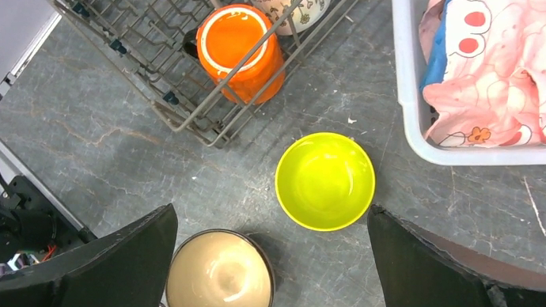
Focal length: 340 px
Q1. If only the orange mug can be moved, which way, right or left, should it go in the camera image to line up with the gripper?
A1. Right.

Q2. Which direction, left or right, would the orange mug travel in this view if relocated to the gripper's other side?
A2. Right.

